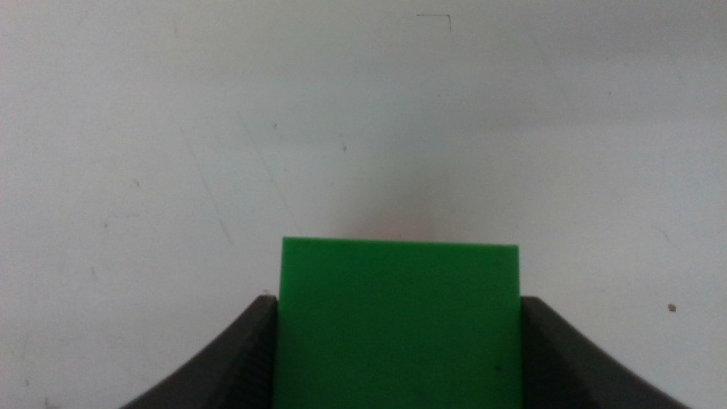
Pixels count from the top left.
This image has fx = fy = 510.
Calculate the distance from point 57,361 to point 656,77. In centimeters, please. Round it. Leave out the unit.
27
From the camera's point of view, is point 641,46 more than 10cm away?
yep
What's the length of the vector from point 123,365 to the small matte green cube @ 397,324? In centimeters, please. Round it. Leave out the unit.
13
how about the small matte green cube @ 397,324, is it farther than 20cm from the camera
nope
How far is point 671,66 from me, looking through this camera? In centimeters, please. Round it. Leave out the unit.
23
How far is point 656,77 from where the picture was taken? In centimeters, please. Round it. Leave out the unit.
23
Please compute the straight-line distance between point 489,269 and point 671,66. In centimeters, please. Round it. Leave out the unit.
17
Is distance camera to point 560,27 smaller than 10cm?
nope
